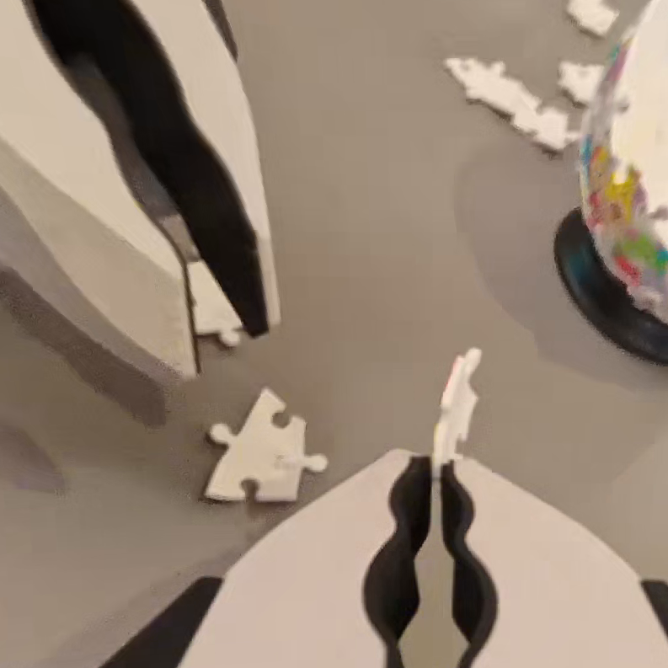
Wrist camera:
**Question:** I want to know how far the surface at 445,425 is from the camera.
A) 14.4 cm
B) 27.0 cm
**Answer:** A)

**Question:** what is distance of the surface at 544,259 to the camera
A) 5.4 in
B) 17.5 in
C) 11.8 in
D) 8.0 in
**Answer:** C)

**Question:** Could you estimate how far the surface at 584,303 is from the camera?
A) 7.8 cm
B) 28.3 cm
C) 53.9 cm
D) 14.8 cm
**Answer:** B)

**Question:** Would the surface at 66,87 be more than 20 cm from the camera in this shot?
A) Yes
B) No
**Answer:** B)

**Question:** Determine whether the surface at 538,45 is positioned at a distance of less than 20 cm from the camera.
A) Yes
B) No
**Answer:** B)

